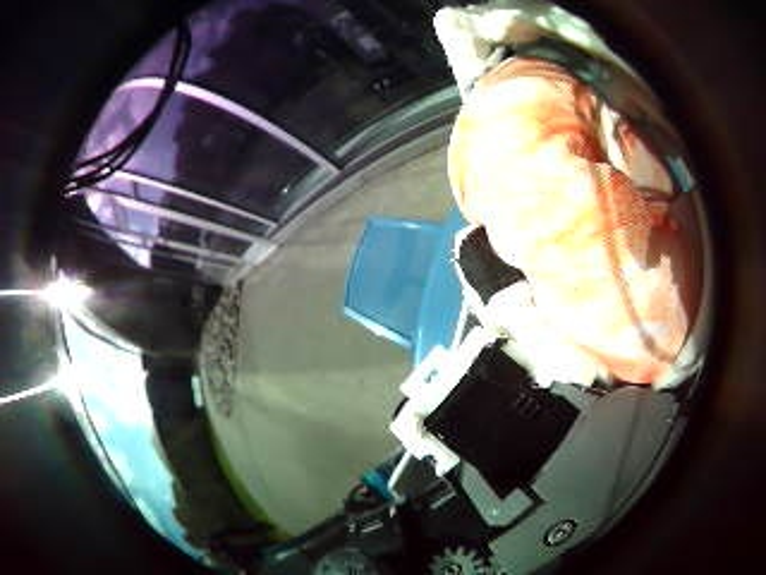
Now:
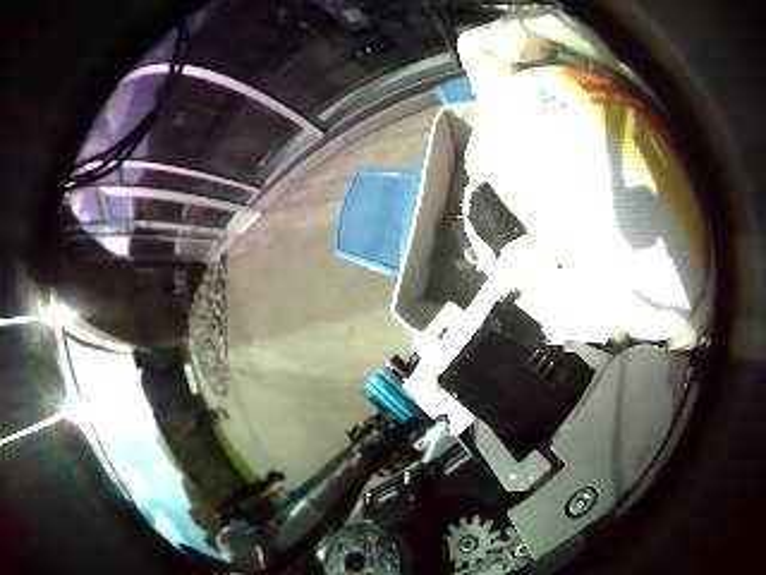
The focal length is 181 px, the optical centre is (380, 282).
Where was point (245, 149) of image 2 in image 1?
[263, 182]
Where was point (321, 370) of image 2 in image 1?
[327, 416]
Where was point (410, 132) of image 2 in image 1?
[429, 171]
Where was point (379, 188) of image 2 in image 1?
[391, 237]
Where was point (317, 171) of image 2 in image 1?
[334, 209]
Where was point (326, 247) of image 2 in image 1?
[339, 290]
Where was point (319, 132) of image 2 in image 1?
[335, 170]
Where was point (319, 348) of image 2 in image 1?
[326, 394]
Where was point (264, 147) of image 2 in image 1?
[281, 182]
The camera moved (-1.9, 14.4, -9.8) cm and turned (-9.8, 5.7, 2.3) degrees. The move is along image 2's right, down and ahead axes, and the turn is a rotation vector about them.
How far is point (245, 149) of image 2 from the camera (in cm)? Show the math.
Same point in image 1: (263, 182)
Lens distortion: too large to triangulate
Depth by eye ≈ 124.8 cm
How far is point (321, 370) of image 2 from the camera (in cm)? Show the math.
Same point in image 1: (327, 416)
Lens distortion: too large to triangulate
Depth by eye ≈ 164.6 cm
